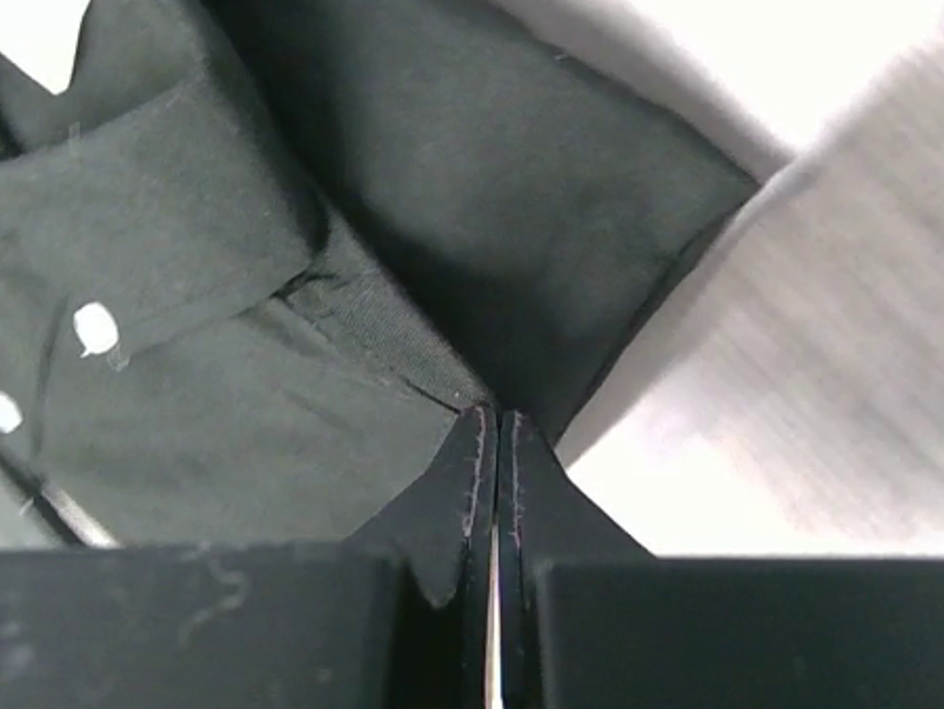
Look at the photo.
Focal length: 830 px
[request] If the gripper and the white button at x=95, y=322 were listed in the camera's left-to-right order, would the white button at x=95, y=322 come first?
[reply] Yes.
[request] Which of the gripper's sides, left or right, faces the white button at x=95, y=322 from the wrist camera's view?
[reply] Left.
